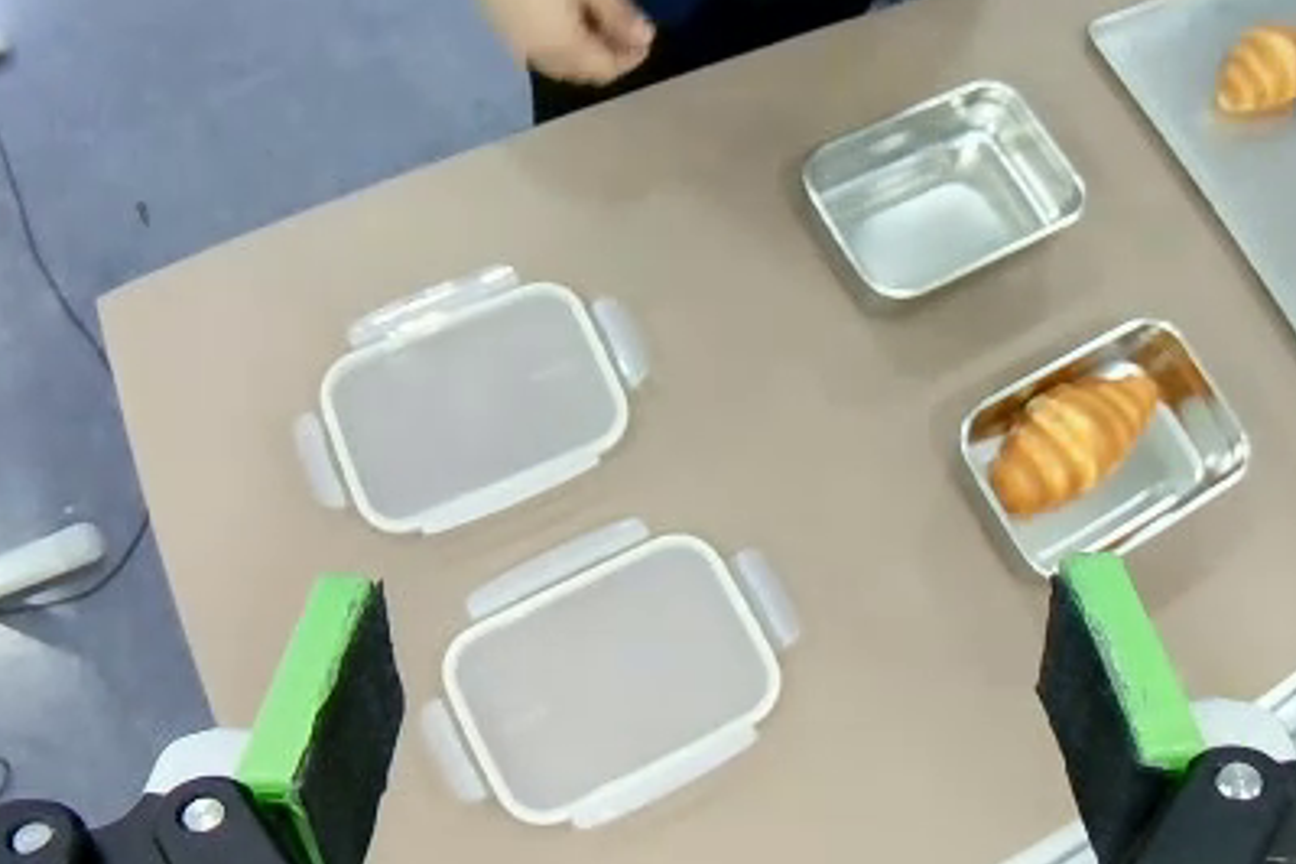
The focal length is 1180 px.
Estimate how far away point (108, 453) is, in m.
1.602
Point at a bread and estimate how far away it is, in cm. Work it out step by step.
Pixel: (1086, 423)
Endpoints: (1052, 392), (1097, 482)
Apparent size = √((1097 − 1052)² + (482 − 392)²) = 101 px
Physical size ≈ 6.6 cm
Distance from the camera = focal length × physical size ÷ apparent size = 1180 × 6.6 ÷ 101 = 77.1 cm
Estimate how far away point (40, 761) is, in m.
1.392
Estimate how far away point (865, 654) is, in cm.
70.5
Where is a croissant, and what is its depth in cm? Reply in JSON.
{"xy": [1274, 66], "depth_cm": 89.3}
